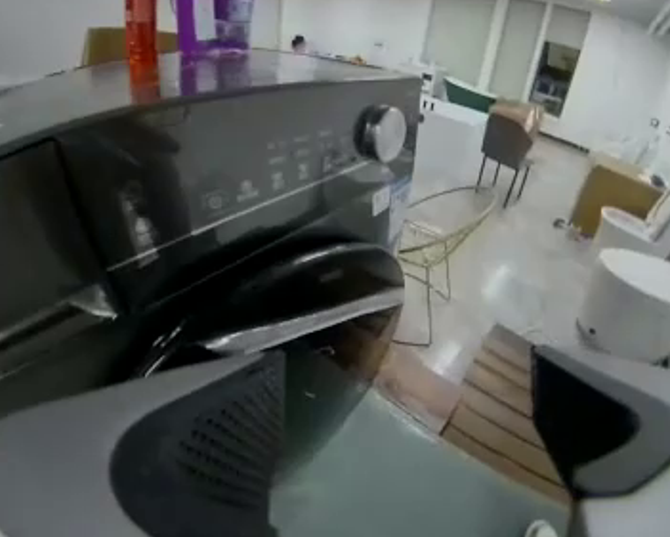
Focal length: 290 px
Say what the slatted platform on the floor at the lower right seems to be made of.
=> Wood, or something wood-like
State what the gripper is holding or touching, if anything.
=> The gripper's jaws are open and don't appear to be holding anything.
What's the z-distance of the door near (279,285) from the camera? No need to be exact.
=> about 0.3 metres
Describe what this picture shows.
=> A gripper is beside a dark front-loading washing machine in a bright room with chairs, cardboard boxes and white round objects in the background.
